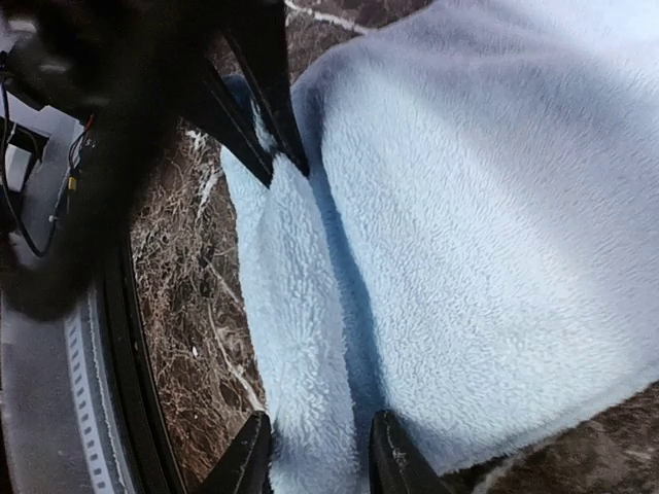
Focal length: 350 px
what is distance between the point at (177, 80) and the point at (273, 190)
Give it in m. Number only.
0.050
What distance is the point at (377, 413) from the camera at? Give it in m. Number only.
0.089
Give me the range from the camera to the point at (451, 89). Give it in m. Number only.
0.112
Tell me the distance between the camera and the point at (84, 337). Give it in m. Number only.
0.231
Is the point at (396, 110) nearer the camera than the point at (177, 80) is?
No.
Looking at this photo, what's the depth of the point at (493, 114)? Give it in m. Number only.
0.102
